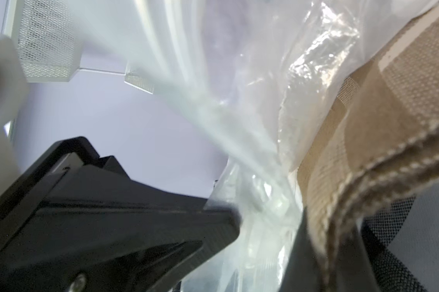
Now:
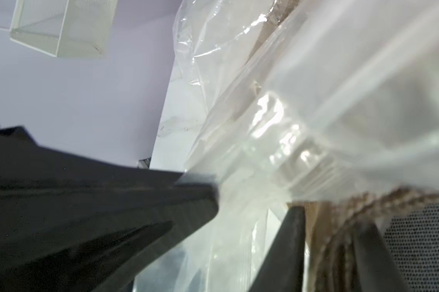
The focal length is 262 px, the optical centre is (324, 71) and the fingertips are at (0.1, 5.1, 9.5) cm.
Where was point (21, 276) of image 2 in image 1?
[103, 270]
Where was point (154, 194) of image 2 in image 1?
[187, 217]
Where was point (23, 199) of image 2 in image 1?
[98, 216]
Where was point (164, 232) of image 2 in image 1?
[196, 249]
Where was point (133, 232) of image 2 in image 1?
[177, 245]
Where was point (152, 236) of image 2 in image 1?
[188, 251]
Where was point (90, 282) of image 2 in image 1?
[146, 283]
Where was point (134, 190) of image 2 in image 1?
[173, 213]
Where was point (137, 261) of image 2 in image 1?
[177, 270]
